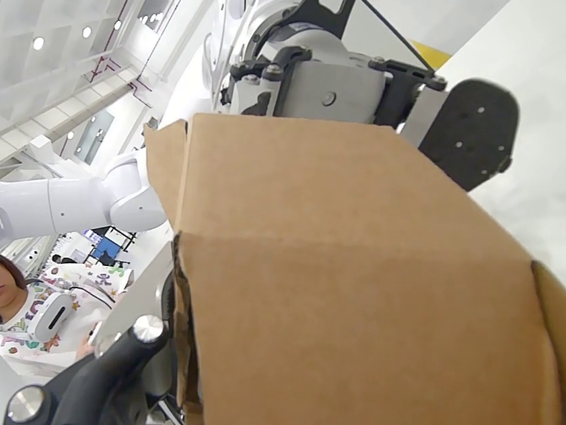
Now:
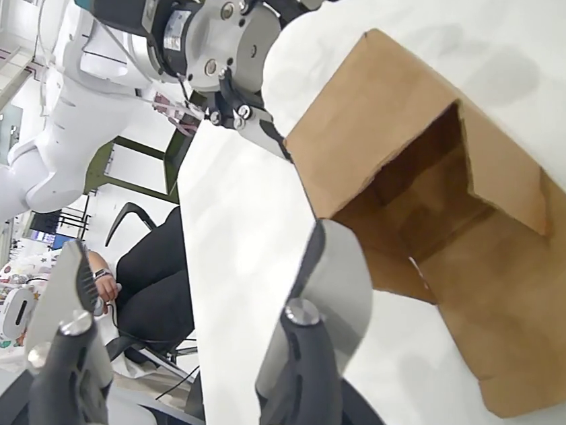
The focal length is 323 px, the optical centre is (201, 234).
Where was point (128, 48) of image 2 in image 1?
hidden
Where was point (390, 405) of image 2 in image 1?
out of view
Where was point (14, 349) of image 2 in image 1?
[40, 353]
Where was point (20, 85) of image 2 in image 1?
[119, 96]
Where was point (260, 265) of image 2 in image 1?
hidden
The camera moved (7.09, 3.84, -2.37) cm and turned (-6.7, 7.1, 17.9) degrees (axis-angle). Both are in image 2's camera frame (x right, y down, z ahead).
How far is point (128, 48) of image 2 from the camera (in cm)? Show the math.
In image 1: hidden, so can't triangulate
Estimated depth ≈ 27.9 cm
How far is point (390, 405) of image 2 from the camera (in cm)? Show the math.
In image 1: out of view, so can't triangulate
Estimated depth ≈ 19.4 cm
